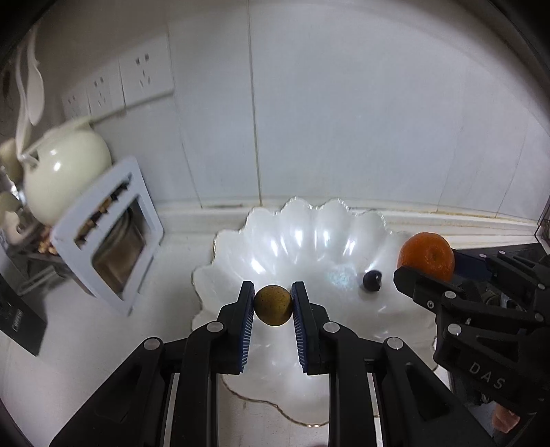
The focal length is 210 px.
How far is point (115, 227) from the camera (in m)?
0.242
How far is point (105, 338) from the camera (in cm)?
20.8
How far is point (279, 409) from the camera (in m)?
0.121
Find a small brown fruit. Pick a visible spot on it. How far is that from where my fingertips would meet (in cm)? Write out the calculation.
Where the fingertips would meet: pixel (272, 288), depth: about 13.1 cm
Small brown fruit: pixel (273, 305), depth: about 10.5 cm
Ahead = object depth - fingertip depth = 10.5 - 13.1 = -2.6 cm
Right of the fingertips: about 0.1 cm
Down from the fingertips: about 0.2 cm
Distance = sqrt(ahead^2 + right^2 + down^2) = sqrt((-2.6)^2 + 0.1^2 + 0.2^2) = 2.6 cm
